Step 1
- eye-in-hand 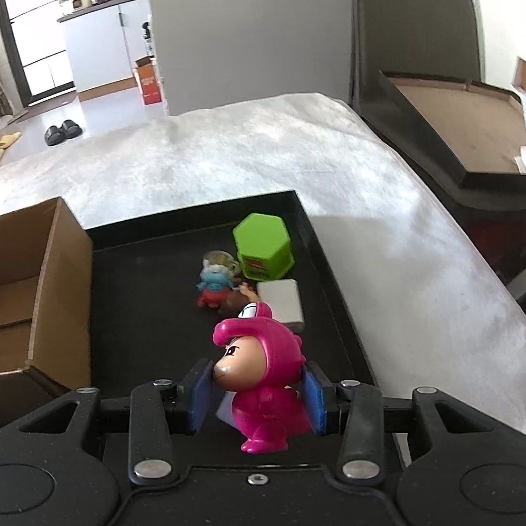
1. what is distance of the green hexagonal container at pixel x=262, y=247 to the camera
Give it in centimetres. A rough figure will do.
31
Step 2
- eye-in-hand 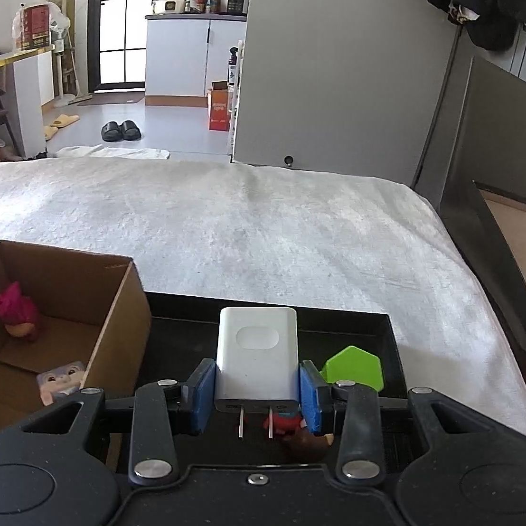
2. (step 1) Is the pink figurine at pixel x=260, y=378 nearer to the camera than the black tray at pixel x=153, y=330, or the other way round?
pink figurine
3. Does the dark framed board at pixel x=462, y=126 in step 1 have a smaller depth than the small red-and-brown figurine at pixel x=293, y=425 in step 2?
no
